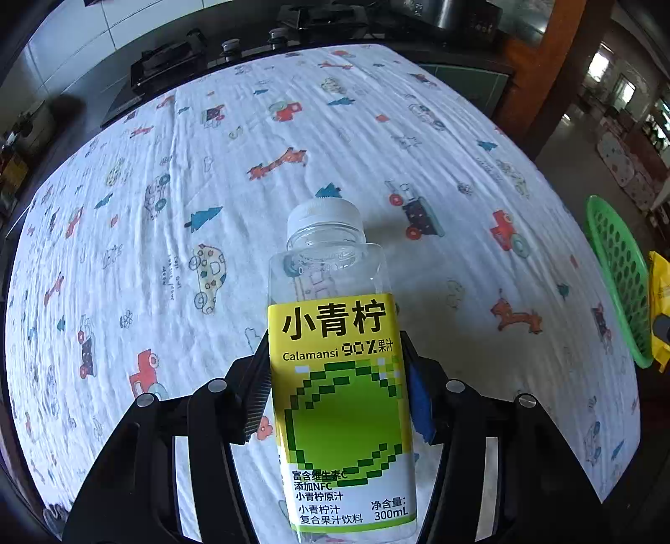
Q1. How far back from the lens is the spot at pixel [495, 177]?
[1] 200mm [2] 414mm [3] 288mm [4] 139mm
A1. [1]

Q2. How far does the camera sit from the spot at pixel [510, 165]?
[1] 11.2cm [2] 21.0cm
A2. [2]

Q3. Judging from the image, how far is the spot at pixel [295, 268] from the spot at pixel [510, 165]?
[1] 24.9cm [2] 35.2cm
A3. [1]

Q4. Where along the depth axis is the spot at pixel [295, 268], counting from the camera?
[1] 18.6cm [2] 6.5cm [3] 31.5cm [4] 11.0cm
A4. [4]

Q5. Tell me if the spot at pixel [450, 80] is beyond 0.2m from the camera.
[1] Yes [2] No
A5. [1]

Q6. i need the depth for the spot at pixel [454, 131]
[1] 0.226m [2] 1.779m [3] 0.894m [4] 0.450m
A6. [1]

